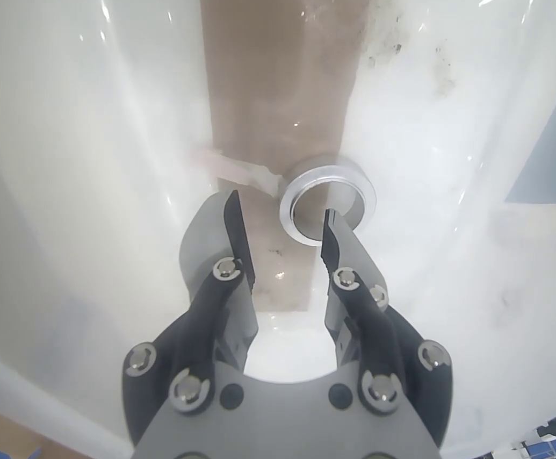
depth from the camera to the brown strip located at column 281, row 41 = 96mm
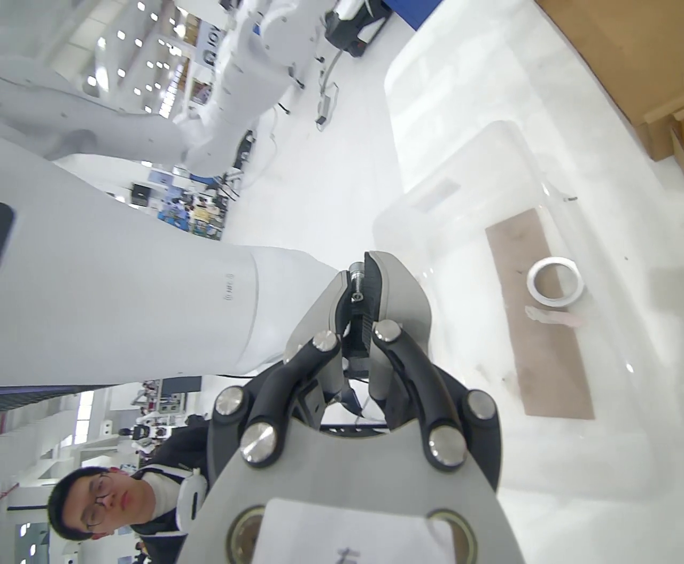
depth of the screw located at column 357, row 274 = 126mm
